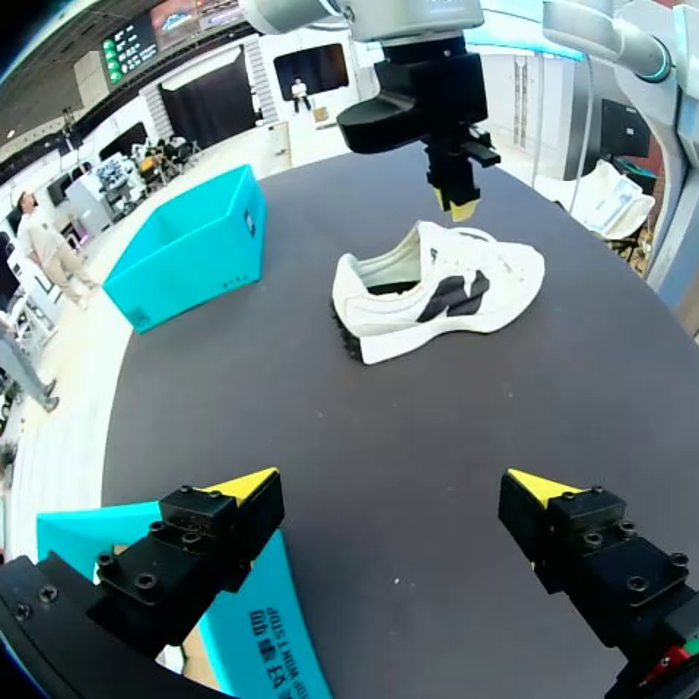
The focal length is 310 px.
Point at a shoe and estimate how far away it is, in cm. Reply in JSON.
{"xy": [447, 280], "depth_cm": 31.6}
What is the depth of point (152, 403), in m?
0.368
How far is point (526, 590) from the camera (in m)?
0.203
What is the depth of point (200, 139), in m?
4.454
